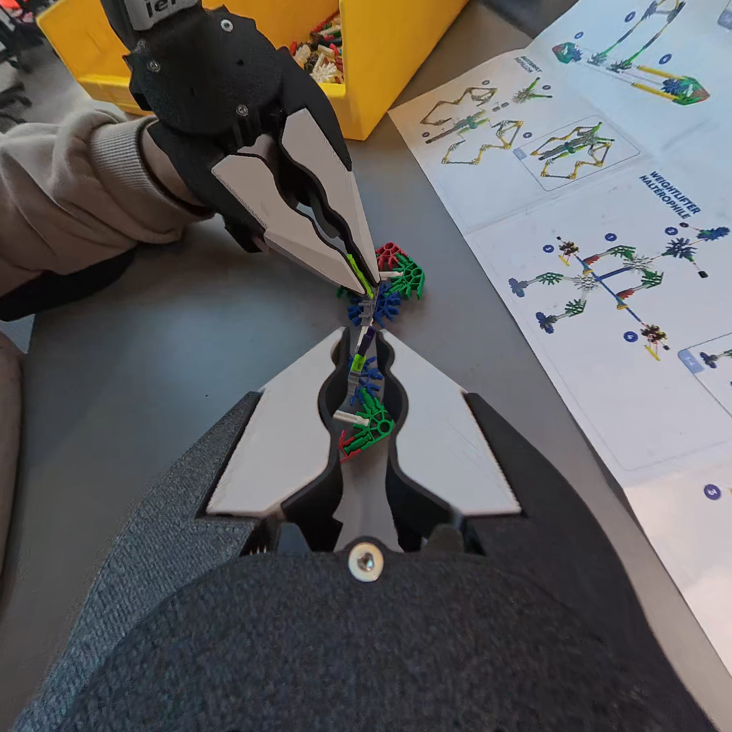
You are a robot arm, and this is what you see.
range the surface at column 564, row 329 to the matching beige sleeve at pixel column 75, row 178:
14 in
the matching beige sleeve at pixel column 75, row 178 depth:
9 in
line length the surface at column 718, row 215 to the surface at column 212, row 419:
14 in
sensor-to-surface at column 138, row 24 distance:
6 in
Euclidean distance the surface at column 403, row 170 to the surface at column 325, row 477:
12 in
